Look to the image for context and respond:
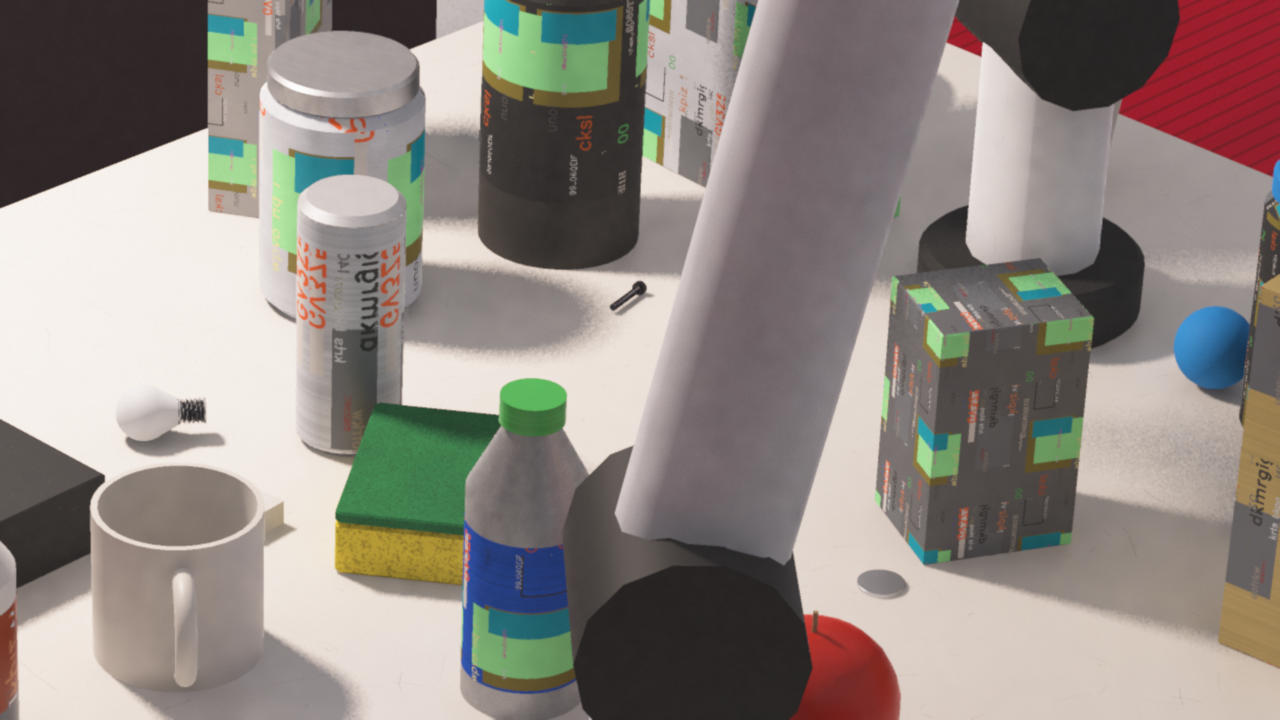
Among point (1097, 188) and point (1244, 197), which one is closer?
point (1097, 188)

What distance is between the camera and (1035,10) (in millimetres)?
2329

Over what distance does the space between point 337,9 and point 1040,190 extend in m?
0.753

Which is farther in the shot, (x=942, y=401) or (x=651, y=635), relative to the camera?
(x=942, y=401)

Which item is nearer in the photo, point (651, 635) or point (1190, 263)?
point (651, 635)

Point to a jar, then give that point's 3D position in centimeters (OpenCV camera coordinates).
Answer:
(337,132), at (-15.4, -11.6, 236.1)

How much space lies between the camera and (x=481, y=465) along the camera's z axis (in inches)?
81.19

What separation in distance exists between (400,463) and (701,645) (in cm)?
41.3

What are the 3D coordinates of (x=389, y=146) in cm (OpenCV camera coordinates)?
(-12.8, -10.9, 237.5)

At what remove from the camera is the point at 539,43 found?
95.56 inches

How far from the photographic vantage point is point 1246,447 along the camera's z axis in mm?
2131

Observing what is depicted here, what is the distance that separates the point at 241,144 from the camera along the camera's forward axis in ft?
8.225

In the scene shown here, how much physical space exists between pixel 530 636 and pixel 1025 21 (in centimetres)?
45.8

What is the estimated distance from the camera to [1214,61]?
4.555 m

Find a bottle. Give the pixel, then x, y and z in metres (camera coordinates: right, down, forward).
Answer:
[520,560], at (-0.053, 0.089, 2.058)

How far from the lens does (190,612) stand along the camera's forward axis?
2.055 meters

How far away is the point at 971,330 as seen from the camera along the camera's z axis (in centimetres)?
218.0

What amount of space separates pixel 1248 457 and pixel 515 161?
50.4 cm

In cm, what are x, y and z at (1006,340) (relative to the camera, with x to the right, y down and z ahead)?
(17.3, -0.9, 218.7)
